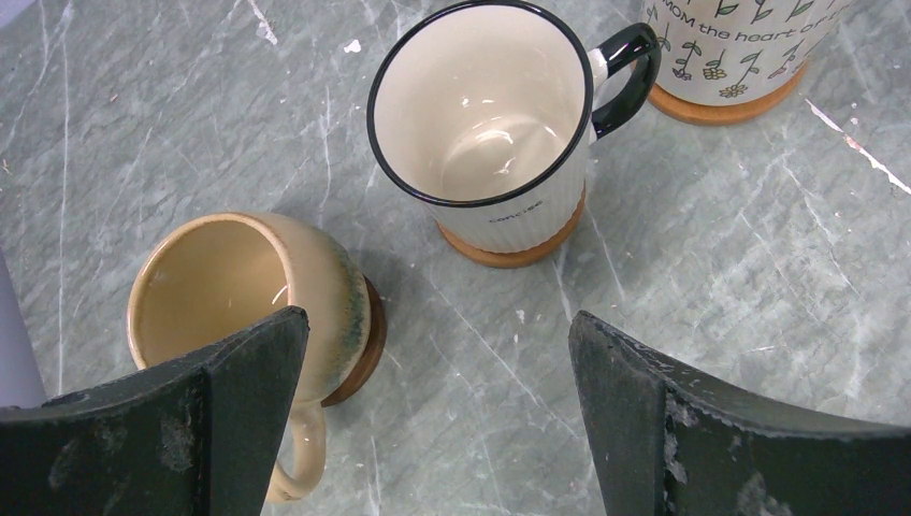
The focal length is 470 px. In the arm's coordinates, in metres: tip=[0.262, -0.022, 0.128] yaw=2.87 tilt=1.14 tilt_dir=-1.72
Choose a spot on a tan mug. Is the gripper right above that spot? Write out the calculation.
Tan mug: pixel (226, 290)
Where the gripper would land: (497, 341)
Error right in the picture: about -0.138 m
Error up in the picture: about 0.024 m
Picture right, in the arm's axes = (cos(yaw), sin(yaw)) = (cos(2.87), sin(2.87)) = (-0.963, 0.268)
Picture up, in the arm's axes = (-sin(yaw), cos(yaw)) = (-0.268, -0.963)
Move = error right * picture right + error up * picture up = -0.138 * (-0.963, 0.268) + 0.024 * (-0.268, -0.963) = (0.126, -0.060) m
New position = tip + move = (0.262, -0.022) + (0.126, -0.060) = (0.388, -0.082) m
Distance to move = sqrt(0.126^2 + (-0.060)^2) = 0.140 m
Lined up (within 0.02 m)? 0.140 >= 0.02, so no
